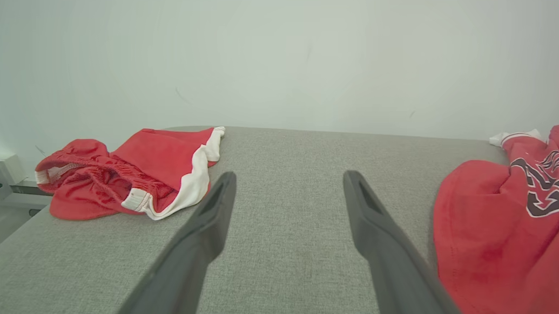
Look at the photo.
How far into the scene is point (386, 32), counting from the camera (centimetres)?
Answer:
About 57.0 centimetres.
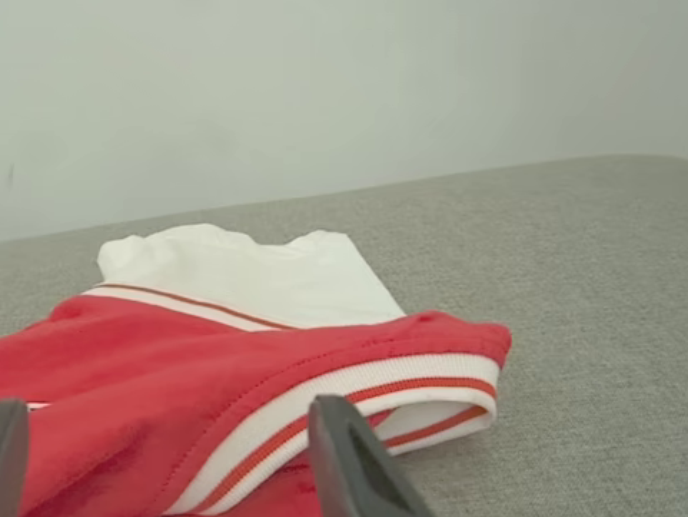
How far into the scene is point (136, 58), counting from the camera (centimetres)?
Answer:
About 55.9 centimetres.
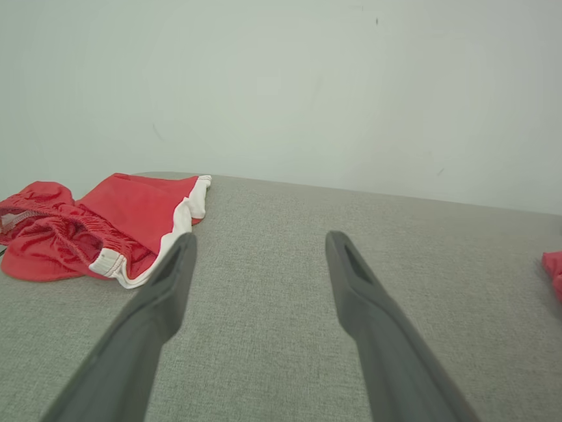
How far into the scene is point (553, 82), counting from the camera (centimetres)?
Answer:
About 57.0 centimetres.
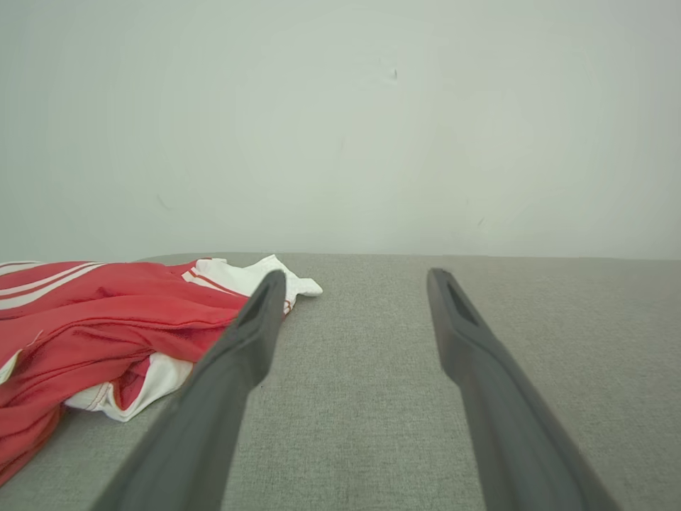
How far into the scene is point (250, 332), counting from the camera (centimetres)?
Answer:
About 8.3 centimetres.
